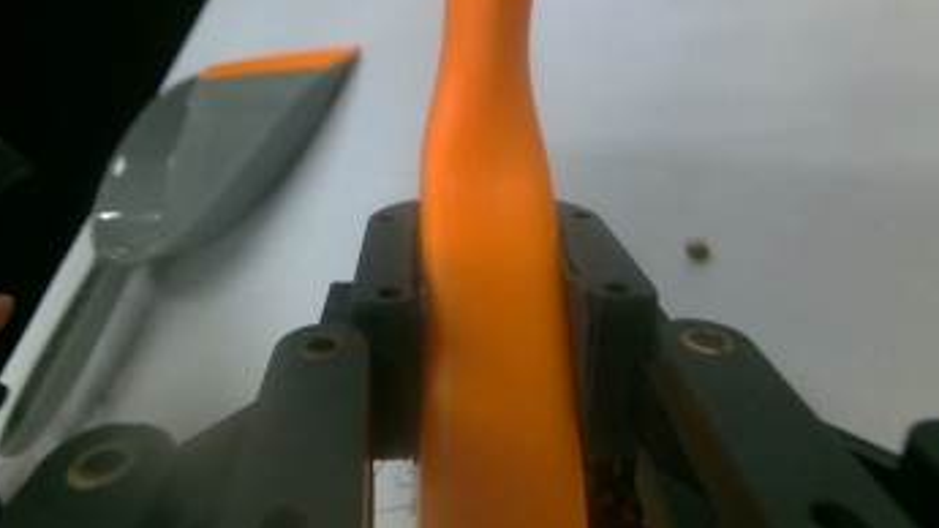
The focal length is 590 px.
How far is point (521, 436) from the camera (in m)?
0.072
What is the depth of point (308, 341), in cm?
7.1
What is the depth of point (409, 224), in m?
0.096
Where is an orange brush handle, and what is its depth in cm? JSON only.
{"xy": [502, 466], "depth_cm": 7.0}
